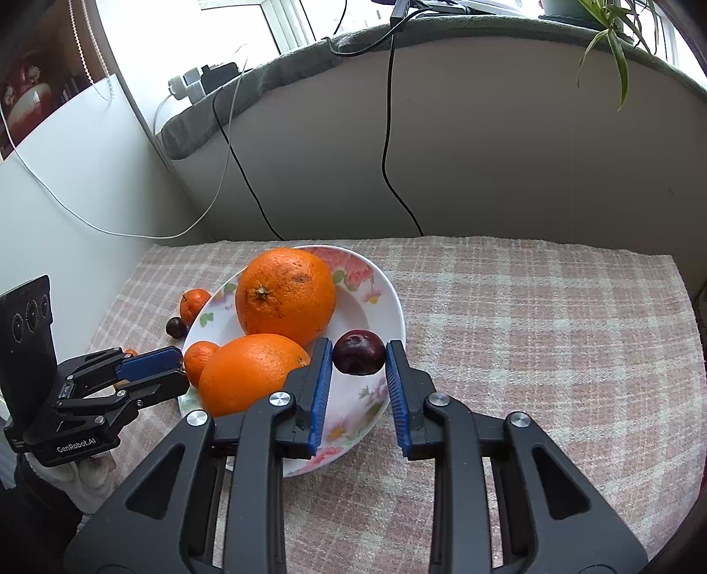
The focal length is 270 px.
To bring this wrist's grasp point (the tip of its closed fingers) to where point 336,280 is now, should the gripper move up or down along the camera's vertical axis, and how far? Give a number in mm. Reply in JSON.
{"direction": "up", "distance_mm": 35}

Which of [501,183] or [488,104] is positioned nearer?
[488,104]

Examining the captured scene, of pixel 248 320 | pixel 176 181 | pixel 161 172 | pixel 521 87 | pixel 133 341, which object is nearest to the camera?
pixel 248 320

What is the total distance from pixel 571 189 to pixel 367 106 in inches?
10.83

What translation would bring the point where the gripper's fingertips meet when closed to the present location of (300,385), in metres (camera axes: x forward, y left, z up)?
(-0.042, 0.020, 0.000)

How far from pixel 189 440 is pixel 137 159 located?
0.61 metres

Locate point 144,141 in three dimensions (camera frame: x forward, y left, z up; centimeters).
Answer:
(39.4, 45.2, 29.6)

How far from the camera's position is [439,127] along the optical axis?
266mm

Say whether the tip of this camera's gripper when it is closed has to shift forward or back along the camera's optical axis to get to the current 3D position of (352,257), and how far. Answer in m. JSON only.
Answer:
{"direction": "forward", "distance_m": 0.072}

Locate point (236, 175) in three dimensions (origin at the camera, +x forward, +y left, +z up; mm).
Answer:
(410, 204, 176)

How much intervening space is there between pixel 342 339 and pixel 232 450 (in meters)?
0.07

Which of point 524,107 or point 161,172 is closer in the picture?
point 524,107

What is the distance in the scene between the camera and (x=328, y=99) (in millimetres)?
277

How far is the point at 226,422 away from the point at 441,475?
0.06 m

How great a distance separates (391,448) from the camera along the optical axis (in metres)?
0.14

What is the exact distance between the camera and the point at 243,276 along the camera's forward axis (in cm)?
17.7

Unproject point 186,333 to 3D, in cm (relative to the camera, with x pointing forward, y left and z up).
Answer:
(25.2, 18.5, -6.0)

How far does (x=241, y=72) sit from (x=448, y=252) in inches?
17.58

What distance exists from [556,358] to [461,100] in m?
0.27

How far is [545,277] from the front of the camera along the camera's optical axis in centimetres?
17.6

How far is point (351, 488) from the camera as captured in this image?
0.411 feet

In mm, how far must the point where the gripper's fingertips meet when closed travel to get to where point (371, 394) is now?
28

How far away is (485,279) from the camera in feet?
0.64

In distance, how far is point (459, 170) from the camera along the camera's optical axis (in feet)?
0.97

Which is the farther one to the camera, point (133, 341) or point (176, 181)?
point (176, 181)

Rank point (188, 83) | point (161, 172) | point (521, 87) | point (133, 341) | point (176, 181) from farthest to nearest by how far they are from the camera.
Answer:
1. point (176, 181)
2. point (161, 172)
3. point (188, 83)
4. point (133, 341)
5. point (521, 87)

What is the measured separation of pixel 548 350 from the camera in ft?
0.47
